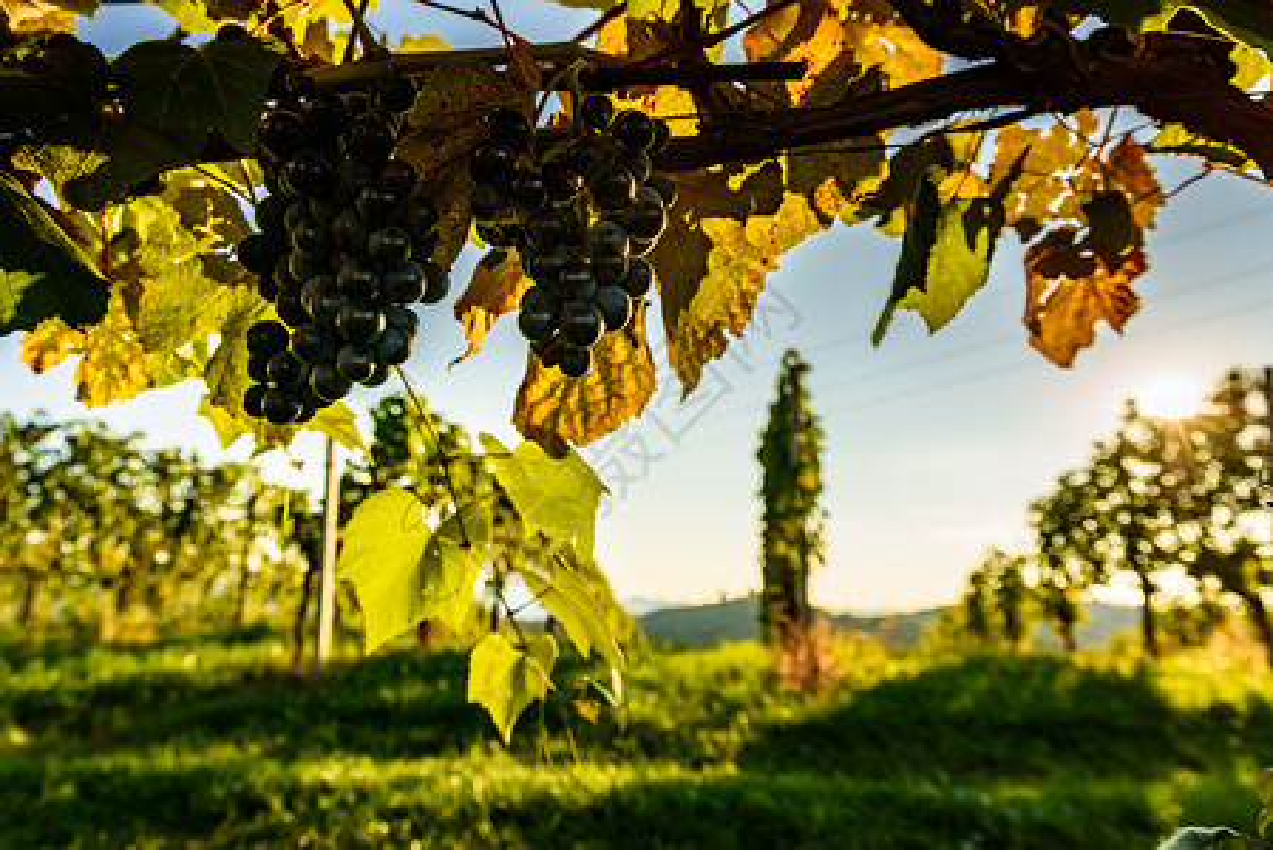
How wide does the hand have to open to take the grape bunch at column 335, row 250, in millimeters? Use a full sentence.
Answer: The real-world width of the grape bunch at column 335, row 250 is close to 115 mm.
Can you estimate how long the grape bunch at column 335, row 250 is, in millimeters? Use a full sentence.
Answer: The span of the grape bunch at column 335, row 250 along its longest direction is 188 mm.
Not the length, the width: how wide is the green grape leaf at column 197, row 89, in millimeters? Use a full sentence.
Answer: A gripper closing on the green grape leaf at column 197, row 89 needs an opening of about 82 mm.
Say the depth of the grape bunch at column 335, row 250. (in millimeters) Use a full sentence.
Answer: From the lens, the grape bunch at column 335, row 250 is about 669 mm away.
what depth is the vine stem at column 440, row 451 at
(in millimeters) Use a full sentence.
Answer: The range from the camera to the vine stem at column 440, row 451 is 781 mm.
